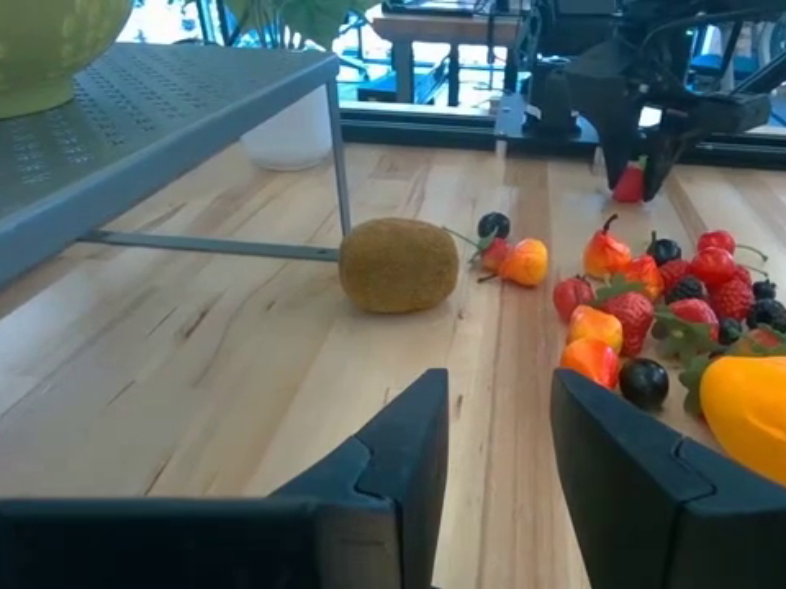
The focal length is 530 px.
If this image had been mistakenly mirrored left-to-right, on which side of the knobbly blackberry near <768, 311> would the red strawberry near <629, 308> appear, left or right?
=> Right.
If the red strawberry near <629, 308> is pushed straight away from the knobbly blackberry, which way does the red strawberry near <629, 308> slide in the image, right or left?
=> Left.
